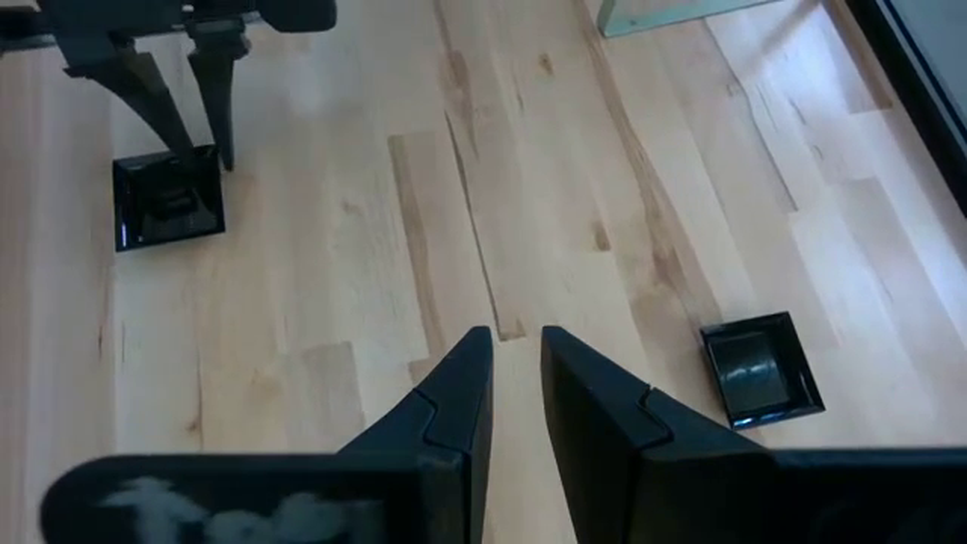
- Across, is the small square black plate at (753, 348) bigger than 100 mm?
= No
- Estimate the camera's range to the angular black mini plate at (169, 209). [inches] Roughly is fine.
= 12
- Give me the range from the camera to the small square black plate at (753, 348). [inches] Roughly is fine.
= 12
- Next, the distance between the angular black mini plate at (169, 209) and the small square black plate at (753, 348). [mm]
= 371
